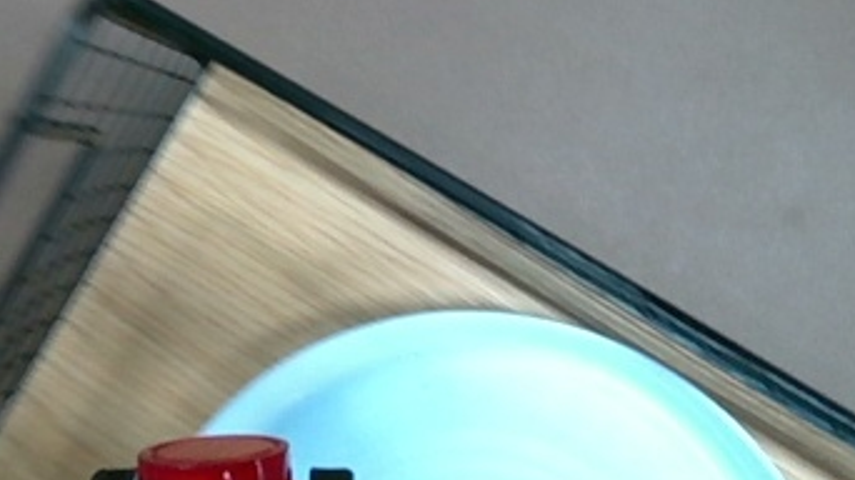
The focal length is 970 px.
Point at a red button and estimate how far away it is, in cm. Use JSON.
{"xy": [231, 473], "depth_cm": 13.5}
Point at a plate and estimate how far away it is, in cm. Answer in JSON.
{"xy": [531, 461], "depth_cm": 26.5}
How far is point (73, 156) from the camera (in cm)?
45.1
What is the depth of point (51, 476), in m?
0.28
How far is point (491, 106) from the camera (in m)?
0.42
